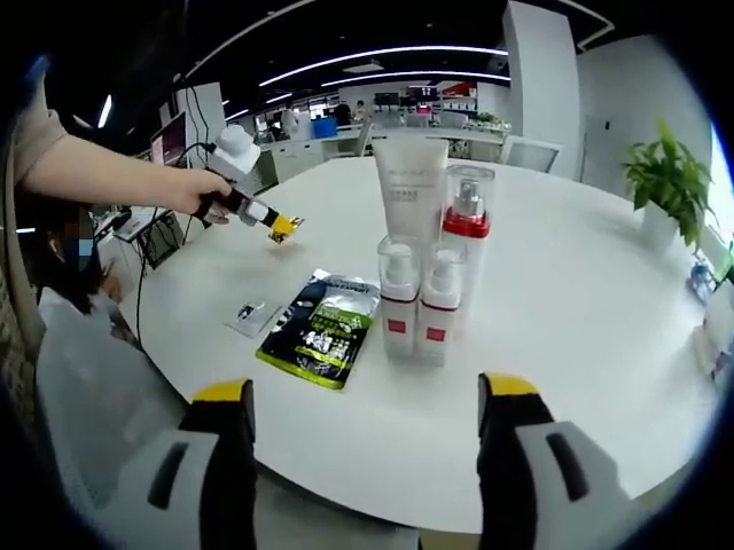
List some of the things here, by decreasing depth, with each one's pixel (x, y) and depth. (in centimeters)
computer monitor: [380, 99], 417.4 cm
white chair: [449, 119], 367.5 cm
white chair: [390, 119], 367.1 cm
computer monitor: [422, 94], 366.9 cm
white chair: [419, 120], 346.6 cm
blue box: [322, 127], 251.8 cm
white chair: [364, 136], 199.0 cm
white chair: [536, 155], 87.6 cm
black green packet: [319, 337], 25.5 cm
white squeeze tube: [411, 170], 17.6 cm
white squeeze tube: [399, 277], 16.8 cm
white squeeze tube: [439, 303], 16.4 cm

